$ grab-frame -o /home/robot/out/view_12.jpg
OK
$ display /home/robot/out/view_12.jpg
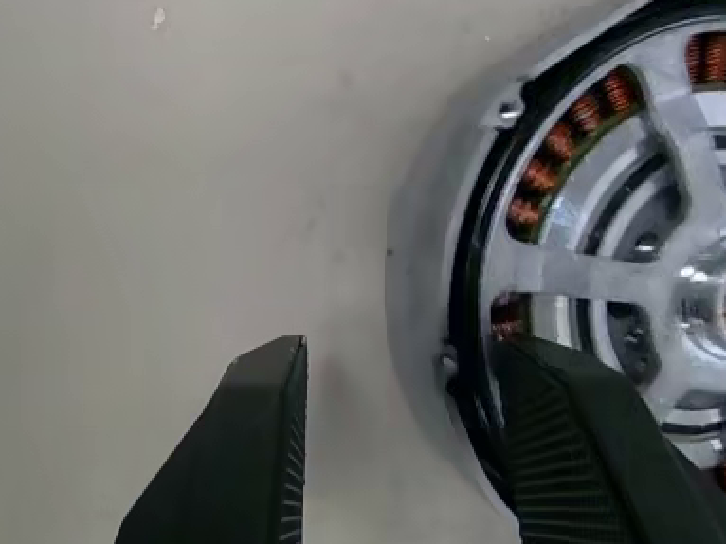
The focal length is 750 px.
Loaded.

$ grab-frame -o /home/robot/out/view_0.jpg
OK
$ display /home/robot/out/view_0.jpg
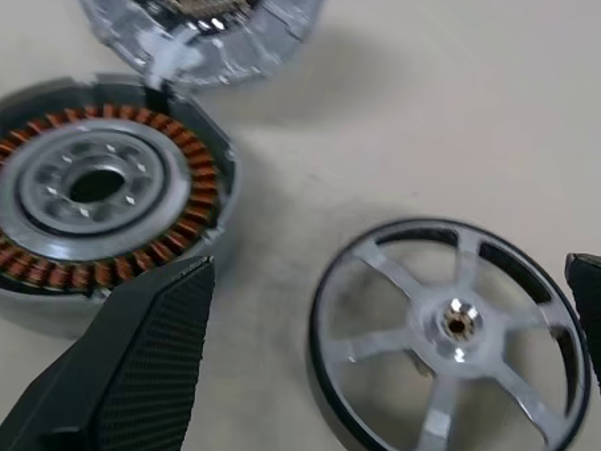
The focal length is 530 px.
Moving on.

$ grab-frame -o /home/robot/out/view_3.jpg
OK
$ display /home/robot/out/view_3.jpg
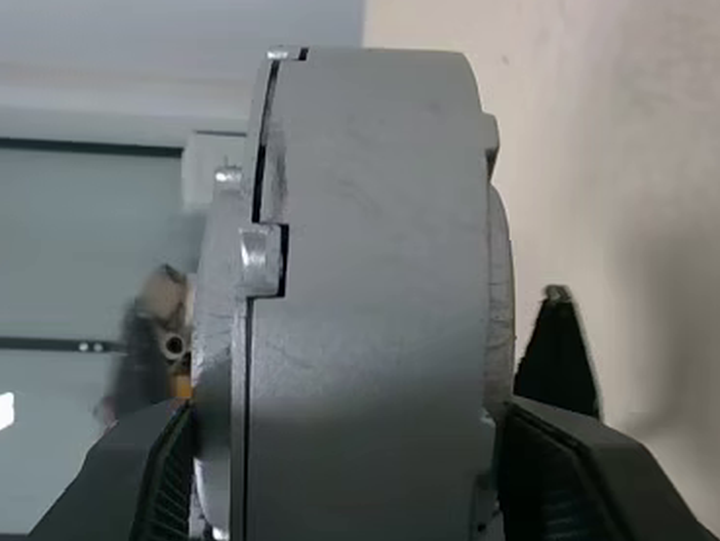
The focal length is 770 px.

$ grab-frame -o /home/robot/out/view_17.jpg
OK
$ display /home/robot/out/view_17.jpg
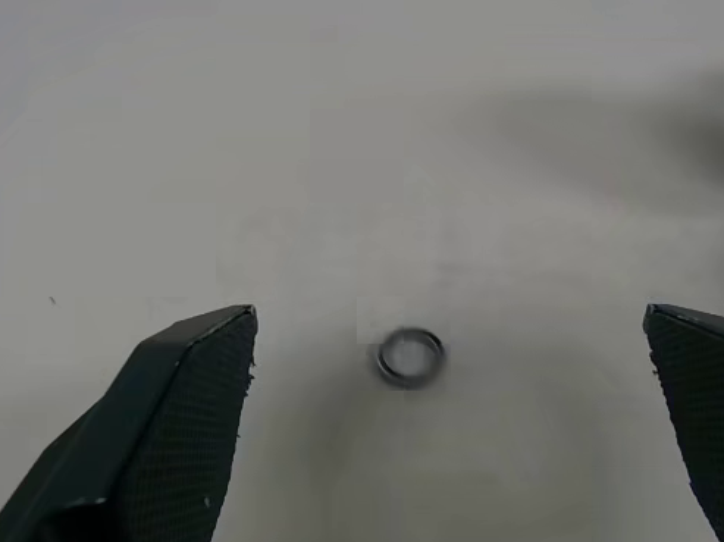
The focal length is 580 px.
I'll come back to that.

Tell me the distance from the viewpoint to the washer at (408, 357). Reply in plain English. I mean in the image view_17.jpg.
Depth: 16.8 centimeters.
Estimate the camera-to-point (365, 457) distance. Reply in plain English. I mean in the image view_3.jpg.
Maybe 8.4 centimeters.
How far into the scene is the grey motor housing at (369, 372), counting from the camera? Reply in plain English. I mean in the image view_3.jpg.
Close to 8.4 centimeters.
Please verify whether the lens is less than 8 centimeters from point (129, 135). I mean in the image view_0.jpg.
No
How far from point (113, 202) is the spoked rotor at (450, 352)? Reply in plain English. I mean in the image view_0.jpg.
Looks like 11.2 centimeters.
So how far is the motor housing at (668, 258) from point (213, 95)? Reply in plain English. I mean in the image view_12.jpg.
Just about 6.9 centimeters.
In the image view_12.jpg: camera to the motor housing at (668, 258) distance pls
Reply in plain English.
Its depth is about 10.5 centimeters.
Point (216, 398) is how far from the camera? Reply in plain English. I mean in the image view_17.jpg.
8.3 centimeters, roughly.
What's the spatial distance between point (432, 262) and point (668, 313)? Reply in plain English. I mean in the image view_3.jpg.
Close to 16.4 centimeters.
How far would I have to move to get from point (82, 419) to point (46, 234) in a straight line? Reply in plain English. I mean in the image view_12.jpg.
Around 2.9 centimeters, point to point.
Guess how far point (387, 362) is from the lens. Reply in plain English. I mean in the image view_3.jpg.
Its depth is about 8.5 centimeters.
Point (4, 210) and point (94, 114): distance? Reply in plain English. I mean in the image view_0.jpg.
4.7 centimeters or so.
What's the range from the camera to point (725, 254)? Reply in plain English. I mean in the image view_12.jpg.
Approximately 10.7 centimeters.
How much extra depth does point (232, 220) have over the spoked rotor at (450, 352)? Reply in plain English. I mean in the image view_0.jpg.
That's about 2.6 centimeters.
